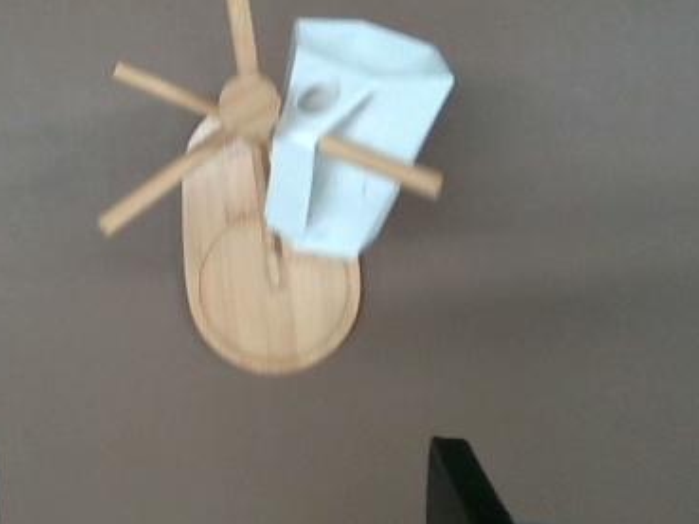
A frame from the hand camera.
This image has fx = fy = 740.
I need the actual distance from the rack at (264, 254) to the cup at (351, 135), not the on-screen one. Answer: Approximately 0.276m.
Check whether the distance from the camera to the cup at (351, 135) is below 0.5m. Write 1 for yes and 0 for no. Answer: 1
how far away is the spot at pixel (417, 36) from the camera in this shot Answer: Approximately 0.583m.
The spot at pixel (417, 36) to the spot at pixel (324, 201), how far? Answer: Approximately 0.287m.
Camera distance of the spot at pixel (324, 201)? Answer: Approximately 0.349m.
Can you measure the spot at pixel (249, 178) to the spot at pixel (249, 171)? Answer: Approximately 0.006m.
